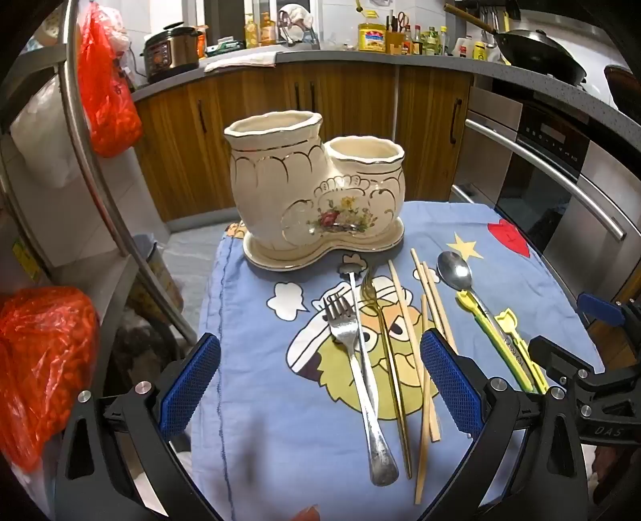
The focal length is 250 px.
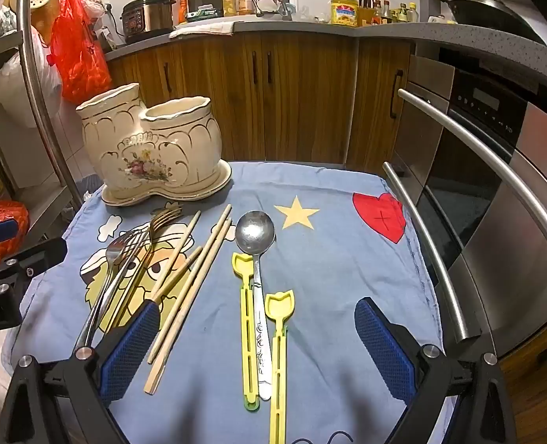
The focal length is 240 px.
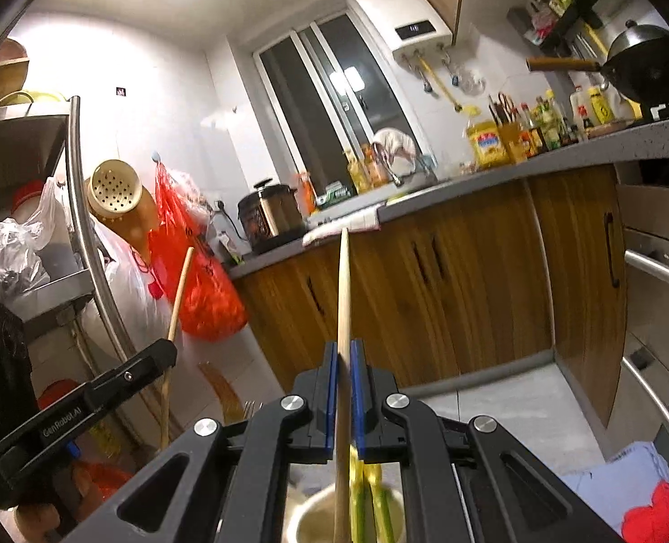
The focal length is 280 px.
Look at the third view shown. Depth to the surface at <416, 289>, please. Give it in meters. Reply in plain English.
Somewhere near 0.912 m.
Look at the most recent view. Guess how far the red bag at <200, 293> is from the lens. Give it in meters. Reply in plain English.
Looks like 0.844 m.
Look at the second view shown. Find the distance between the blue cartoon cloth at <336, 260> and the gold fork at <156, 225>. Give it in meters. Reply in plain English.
Around 0.194 m.
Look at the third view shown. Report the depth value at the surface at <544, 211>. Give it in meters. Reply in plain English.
0.638 m or so.
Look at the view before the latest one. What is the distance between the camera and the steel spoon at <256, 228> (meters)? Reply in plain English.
Maybe 0.236 m.
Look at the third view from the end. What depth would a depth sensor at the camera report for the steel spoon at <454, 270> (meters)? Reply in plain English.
Close to 0.246 m.
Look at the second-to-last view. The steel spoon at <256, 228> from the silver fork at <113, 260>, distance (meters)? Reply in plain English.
The distance is about 0.153 m.
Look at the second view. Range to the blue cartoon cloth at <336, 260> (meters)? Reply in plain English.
0.221 m or so.
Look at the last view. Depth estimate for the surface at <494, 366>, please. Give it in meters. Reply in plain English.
Roughly 0.897 m.
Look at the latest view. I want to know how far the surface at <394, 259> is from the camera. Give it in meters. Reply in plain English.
It's 0.909 m away.
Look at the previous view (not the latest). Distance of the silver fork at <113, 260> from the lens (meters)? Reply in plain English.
Roughly 0.206 m.
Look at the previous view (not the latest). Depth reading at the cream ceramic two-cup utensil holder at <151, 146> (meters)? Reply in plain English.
Maybe 0.223 m.
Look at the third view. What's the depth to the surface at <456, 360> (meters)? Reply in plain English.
It's roughly 0.939 m from the lens.
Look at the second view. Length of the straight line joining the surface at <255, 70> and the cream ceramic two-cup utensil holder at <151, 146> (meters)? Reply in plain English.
Looks like 0.882 m.
